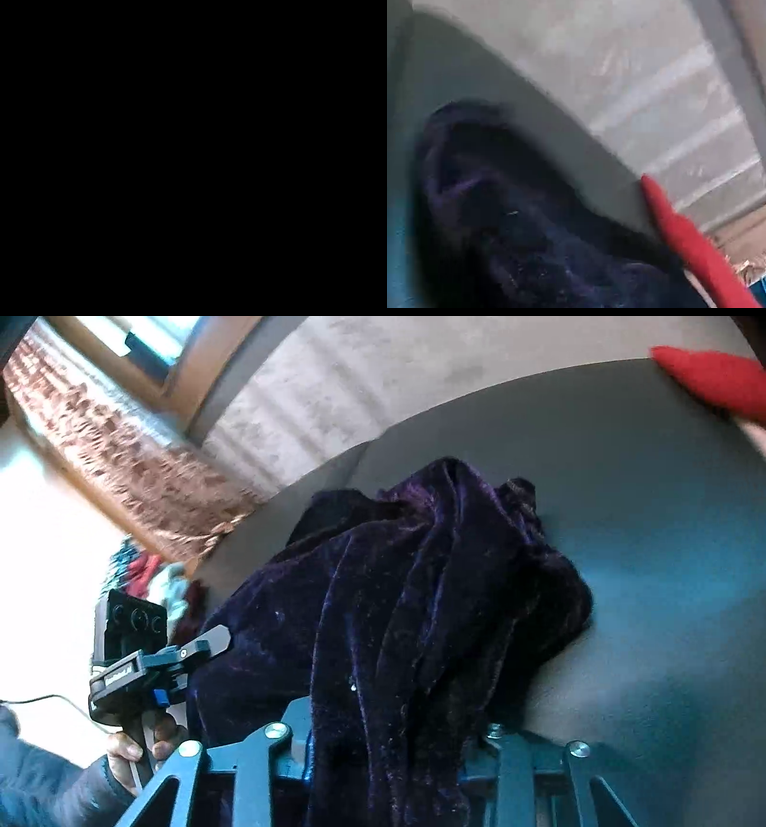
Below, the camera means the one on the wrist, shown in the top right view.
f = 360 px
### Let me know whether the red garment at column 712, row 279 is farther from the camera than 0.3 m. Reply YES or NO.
YES.

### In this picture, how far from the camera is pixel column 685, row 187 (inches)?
About 30.9 in.

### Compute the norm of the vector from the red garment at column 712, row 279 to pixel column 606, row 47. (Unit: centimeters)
38.3 cm

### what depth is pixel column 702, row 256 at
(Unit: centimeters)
53.6 cm.

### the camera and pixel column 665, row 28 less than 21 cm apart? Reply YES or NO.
NO.

